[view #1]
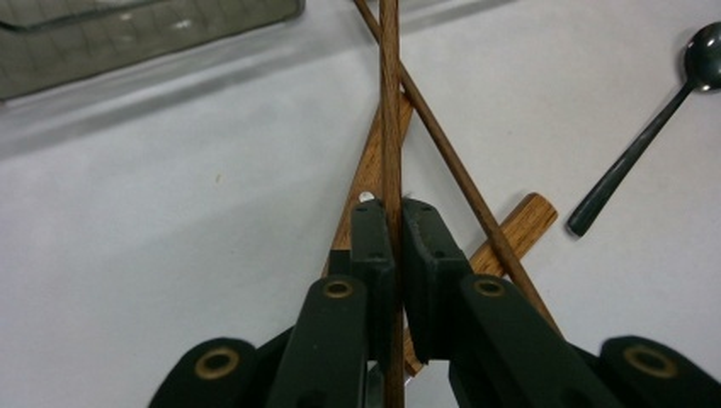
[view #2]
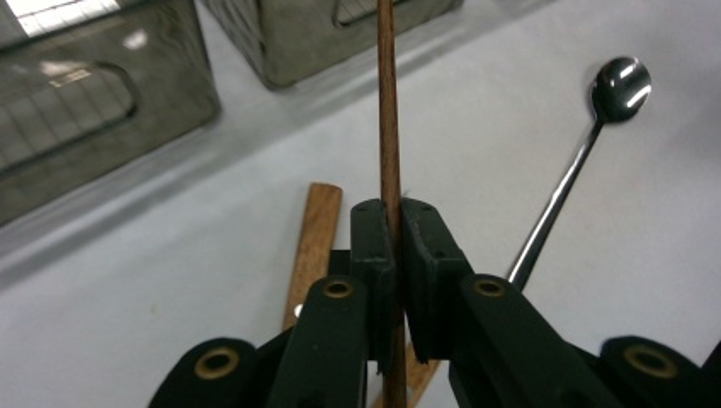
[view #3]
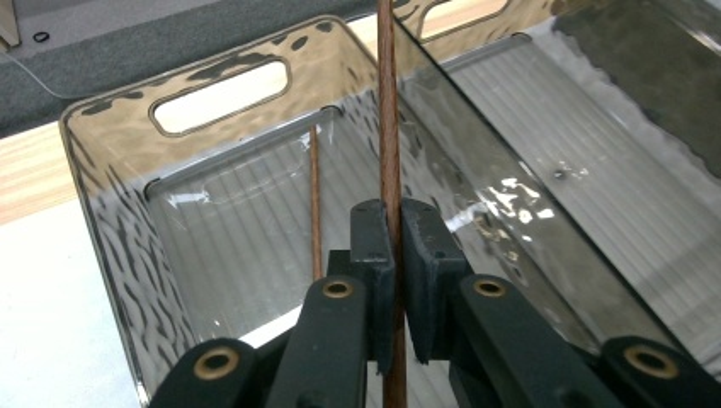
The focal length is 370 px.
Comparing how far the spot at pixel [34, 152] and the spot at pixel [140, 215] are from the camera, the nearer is the spot at pixel [140, 215].
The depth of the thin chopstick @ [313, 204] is 24 cm.
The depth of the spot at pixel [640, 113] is 27 cm.
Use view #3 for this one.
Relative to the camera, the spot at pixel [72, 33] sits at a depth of 126 cm.
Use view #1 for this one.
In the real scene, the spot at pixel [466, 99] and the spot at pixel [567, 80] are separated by 6 cm, point to point.
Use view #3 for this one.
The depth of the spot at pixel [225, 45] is 127 cm.
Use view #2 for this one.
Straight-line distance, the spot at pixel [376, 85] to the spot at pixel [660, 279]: 19 cm.
